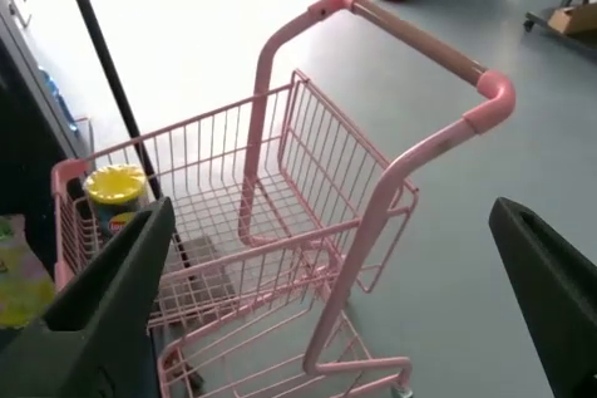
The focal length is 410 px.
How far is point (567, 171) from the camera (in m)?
1.862
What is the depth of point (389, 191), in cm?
49.7
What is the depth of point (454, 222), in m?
1.607
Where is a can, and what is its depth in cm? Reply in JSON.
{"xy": [117, 181], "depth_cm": 50.6}
